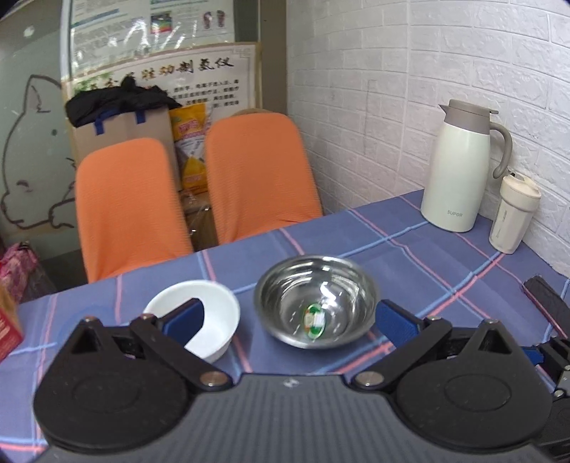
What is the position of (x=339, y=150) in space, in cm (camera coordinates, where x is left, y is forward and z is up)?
(-17.3, 97.1, 32.9)

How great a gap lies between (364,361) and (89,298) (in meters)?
0.417

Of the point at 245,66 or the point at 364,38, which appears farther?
the point at 245,66

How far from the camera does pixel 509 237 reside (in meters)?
0.385

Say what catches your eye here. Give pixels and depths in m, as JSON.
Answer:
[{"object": "lidded cup", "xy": [513, 217], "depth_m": 0.365}, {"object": "white bowl", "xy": [214, 321], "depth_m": 0.305}, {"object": "blue checked tablecloth", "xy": [410, 256], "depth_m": 0.413}, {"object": "steel bowl", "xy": [315, 303], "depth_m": 0.335}, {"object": "cream thermos jug", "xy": [460, 171], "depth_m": 0.415}]

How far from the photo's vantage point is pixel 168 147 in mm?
933

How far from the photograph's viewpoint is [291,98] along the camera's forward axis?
118.1 centimetres

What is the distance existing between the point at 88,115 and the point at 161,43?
45.5 cm

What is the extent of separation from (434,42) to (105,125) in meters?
1.112

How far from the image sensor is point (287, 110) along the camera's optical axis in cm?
125.4

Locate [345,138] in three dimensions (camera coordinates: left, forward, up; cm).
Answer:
(-18.8, 91.1, 35.7)

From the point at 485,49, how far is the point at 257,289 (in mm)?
650

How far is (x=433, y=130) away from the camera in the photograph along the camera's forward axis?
0.573 meters

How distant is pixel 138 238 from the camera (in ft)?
2.377

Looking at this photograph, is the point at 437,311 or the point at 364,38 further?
the point at 364,38

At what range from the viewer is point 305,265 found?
0.341 m

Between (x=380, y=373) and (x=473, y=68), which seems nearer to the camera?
(x=380, y=373)

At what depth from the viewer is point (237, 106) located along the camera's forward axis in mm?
1156
